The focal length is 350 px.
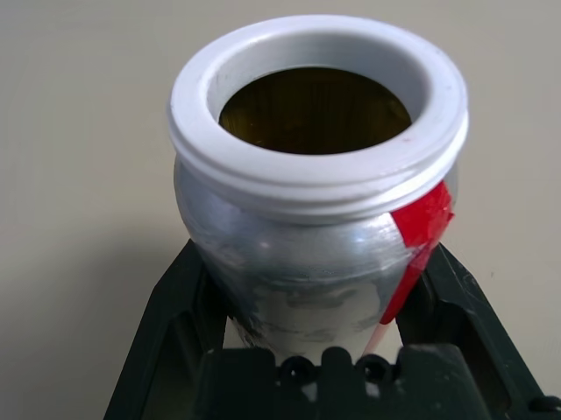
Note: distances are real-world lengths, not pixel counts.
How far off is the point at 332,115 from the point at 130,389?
0.077 meters

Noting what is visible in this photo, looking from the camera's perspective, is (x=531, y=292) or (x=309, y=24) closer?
(x=309, y=24)

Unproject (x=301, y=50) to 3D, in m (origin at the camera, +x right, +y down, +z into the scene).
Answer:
(0.005, -0.037, 0.078)

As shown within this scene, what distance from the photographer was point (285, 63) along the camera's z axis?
3.15 inches

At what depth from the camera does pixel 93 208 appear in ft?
0.650

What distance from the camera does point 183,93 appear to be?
67 millimetres

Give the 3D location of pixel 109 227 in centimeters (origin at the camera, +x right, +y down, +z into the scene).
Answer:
(-9.6, 0.8, 19.3)

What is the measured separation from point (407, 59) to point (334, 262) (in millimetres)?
45

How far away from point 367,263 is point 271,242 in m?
0.018

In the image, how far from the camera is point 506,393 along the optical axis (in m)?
0.061

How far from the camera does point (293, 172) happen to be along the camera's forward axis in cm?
5.5

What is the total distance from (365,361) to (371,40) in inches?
2.57

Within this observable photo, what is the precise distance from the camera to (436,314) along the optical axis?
0.078 meters

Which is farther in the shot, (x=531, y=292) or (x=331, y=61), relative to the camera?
(x=531, y=292)

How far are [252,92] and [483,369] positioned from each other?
7.8 cm

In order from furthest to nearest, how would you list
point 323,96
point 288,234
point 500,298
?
point 500,298, point 323,96, point 288,234

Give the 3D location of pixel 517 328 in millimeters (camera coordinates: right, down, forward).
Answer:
(114, 56, 164)

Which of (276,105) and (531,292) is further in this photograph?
(531,292)

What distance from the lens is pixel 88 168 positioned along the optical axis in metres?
0.212

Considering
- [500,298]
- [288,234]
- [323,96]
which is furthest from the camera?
[500,298]

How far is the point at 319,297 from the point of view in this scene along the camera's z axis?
69mm

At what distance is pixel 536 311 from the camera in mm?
168
